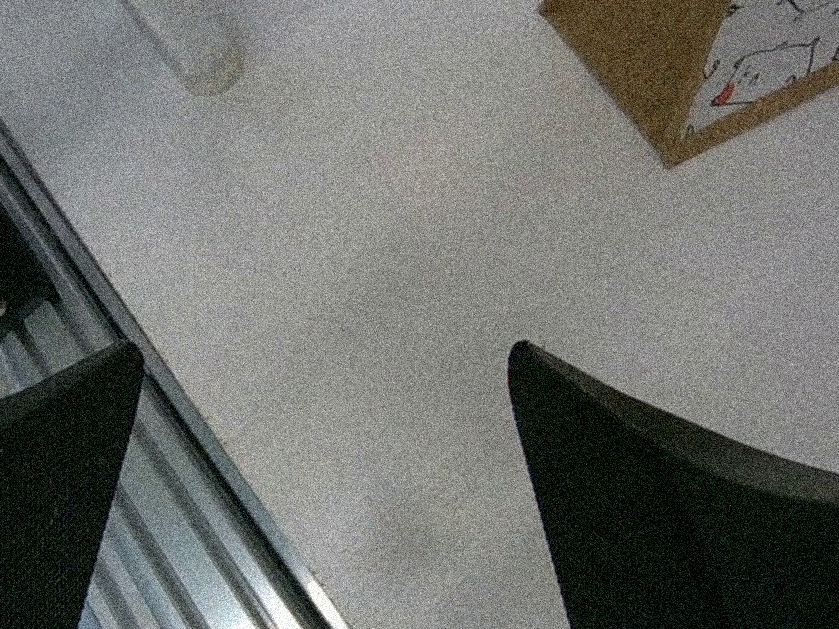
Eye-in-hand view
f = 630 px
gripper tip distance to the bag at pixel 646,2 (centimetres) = 28.5
